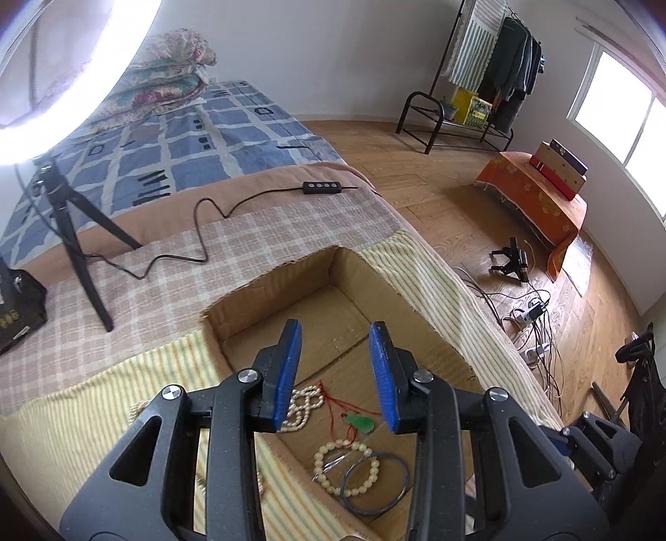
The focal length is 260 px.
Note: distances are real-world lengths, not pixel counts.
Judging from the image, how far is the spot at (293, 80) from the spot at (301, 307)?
1.50 m.
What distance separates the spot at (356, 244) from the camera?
0.37 m.
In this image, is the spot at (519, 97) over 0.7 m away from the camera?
Yes.
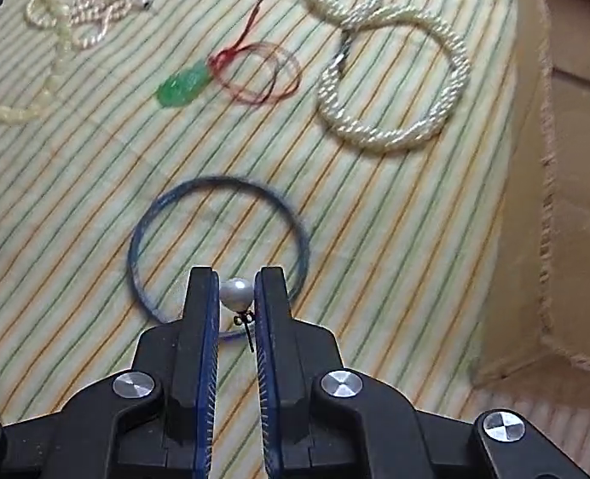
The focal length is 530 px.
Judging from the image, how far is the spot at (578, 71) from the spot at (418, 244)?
0.14 m.
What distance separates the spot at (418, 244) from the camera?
0.21 m.
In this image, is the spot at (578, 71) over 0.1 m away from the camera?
Yes.
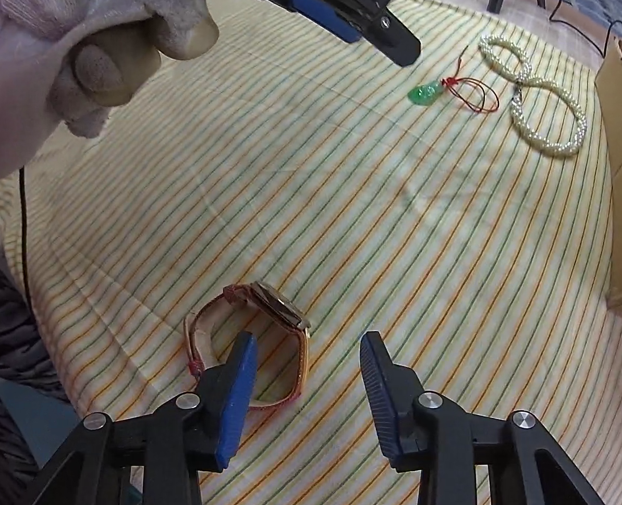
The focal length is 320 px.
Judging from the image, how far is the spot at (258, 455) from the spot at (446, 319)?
0.11 m.
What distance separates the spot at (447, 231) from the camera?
0.16 m.
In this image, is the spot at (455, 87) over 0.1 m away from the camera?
Yes.
